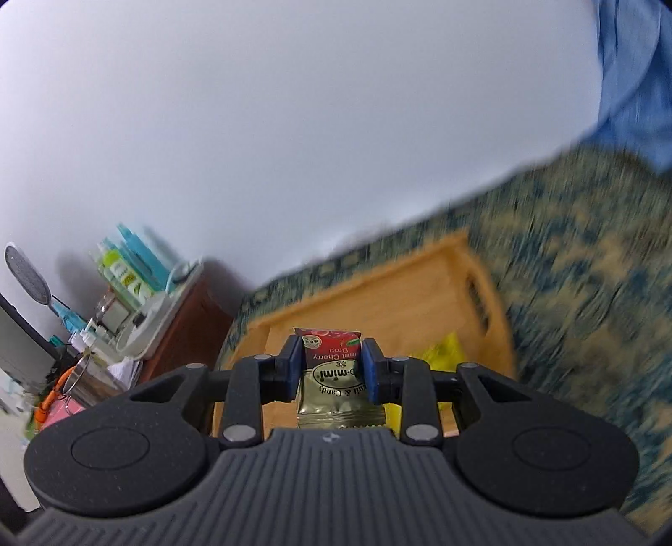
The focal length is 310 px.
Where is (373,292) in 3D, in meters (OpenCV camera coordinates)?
(0.055, 0.033, 0.427)

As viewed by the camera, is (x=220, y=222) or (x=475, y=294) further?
(x=220, y=222)

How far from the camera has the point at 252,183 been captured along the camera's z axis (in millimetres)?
595

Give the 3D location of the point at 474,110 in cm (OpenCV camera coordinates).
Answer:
(25.2, -28.2, 46.6)

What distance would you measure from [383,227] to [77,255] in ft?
3.079

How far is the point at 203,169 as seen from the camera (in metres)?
0.583

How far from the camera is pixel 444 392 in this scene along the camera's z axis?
0.087m

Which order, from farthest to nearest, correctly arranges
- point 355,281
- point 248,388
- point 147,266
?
point 147,266
point 355,281
point 248,388

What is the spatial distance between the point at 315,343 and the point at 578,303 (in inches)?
10.62

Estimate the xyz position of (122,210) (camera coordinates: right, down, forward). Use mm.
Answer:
(-533, -147, 654)

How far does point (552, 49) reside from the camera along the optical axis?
0.361m

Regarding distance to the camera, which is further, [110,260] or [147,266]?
[147,266]

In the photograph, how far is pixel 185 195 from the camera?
62.1cm

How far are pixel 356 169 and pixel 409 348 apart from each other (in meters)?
0.363

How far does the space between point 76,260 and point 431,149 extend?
1075mm

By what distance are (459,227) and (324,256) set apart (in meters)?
0.310

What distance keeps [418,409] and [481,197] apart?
497mm

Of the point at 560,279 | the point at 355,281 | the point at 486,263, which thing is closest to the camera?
the point at 560,279

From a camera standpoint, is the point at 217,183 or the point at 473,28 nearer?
the point at 473,28

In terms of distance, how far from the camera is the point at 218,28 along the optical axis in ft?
1.338

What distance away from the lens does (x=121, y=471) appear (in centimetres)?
3.7

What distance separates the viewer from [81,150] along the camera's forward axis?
1.819 feet

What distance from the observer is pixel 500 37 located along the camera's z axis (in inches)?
14.76
